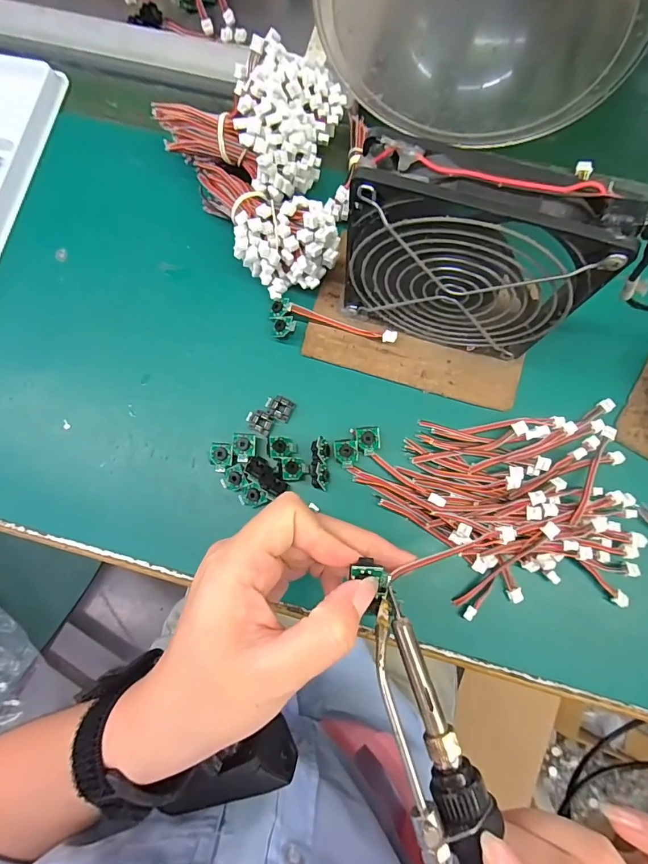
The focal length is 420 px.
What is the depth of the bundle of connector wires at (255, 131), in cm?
28.8
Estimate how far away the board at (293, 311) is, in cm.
28.3
